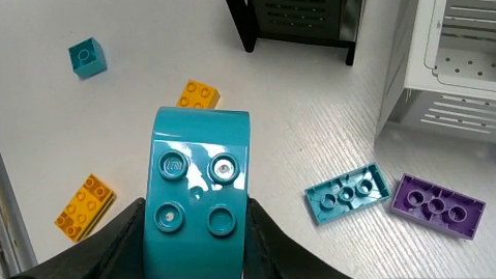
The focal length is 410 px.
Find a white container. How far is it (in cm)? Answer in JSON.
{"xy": [467, 57], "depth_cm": 34.0}
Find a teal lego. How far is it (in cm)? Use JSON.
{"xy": [200, 146], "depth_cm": 13.2}
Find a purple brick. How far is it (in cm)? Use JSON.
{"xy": [442, 208], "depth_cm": 32.4}
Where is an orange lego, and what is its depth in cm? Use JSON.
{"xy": [85, 208], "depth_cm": 40.4}
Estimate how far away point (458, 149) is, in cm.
34.8
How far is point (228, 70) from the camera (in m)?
0.42
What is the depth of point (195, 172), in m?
0.13
